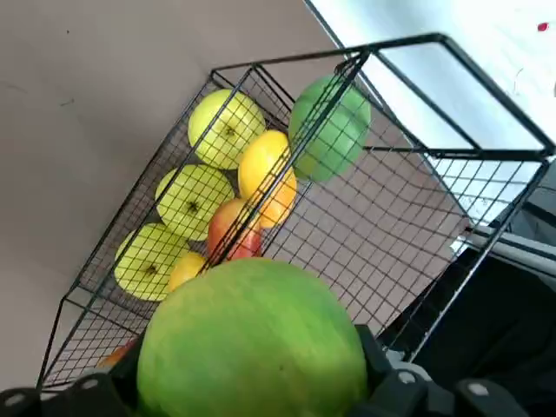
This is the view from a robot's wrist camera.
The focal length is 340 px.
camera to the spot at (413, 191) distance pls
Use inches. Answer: About 25.0 in
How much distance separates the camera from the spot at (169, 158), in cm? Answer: About 53.5 cm
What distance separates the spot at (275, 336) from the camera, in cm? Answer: About 10.0 cm
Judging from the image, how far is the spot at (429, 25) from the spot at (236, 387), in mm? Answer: About 674 mm
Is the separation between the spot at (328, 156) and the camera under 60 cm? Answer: Yes
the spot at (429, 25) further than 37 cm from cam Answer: Yes
